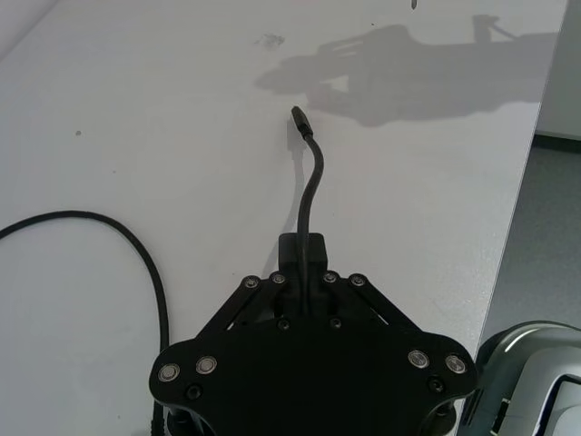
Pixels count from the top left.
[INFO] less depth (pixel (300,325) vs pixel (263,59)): pixel (300,325)
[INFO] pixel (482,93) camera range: 10.4 inches
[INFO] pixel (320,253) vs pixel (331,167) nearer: pixel (320,253)
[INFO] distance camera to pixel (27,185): 11.8 inches
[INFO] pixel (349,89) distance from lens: 11.4 inches
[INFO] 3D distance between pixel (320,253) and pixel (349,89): 7.1 inches
